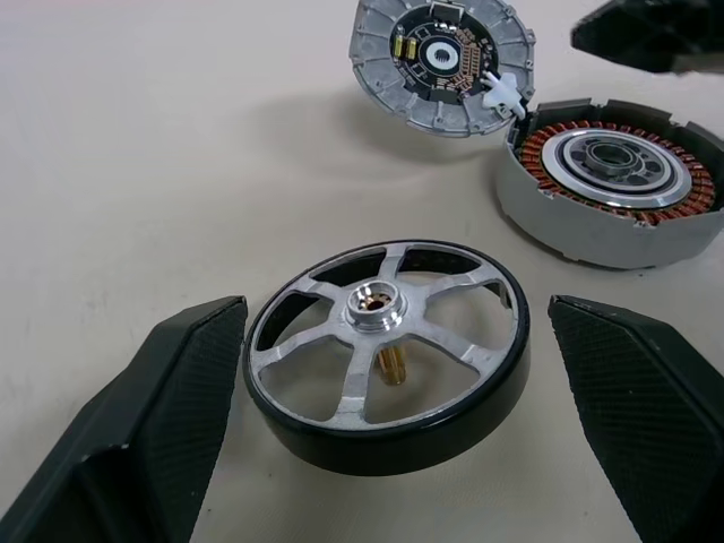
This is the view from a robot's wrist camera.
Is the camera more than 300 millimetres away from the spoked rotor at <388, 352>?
No
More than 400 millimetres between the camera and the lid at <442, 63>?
No
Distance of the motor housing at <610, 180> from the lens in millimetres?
177
